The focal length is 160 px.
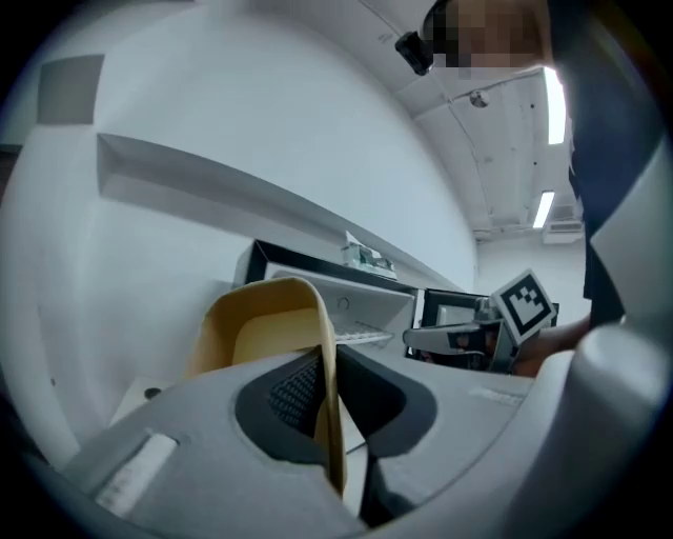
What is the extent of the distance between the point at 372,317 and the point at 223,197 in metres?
0.668

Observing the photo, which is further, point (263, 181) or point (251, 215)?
point (251, 215)

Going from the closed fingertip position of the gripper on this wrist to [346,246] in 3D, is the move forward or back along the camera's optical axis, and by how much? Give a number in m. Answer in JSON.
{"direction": "forward", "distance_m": 0.294}

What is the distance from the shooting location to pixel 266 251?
0.599 feet

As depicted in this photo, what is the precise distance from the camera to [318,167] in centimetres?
53.4

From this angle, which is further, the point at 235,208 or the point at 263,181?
the point at 235,208

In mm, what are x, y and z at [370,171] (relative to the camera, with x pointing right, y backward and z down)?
(178, -717, -488)

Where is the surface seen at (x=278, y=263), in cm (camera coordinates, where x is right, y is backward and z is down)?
(-7.2, -19.3, -0.5)

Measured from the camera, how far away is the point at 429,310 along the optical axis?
1.174 ft

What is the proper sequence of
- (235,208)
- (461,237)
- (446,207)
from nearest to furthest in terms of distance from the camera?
(235,208)
(446,207)
(461,237)

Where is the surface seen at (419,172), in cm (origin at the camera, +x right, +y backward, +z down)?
(69.1, -110.6, -79.1)

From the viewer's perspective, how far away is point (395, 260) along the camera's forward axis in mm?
1072

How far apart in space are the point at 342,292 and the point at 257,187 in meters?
0.454

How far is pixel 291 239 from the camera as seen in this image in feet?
2.102

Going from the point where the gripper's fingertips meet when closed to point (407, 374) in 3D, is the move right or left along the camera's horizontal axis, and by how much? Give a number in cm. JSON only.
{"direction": "right", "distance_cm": 2.7}

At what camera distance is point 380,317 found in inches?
18.11

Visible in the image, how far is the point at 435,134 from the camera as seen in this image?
53.83 inches

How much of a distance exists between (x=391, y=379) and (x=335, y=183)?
0.650 meters

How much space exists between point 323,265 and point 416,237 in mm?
966

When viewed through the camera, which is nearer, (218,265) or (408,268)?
(218,265)

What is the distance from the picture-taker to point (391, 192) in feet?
2.696

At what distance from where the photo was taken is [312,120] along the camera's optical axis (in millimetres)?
516

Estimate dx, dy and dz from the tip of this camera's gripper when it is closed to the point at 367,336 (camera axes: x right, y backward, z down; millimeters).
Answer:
(72, -261, 117)

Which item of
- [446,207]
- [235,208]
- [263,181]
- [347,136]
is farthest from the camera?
[446,207]

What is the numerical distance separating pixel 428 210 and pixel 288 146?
1.151 meters

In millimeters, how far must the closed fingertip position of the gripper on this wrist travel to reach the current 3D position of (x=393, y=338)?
368

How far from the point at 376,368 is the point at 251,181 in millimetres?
564
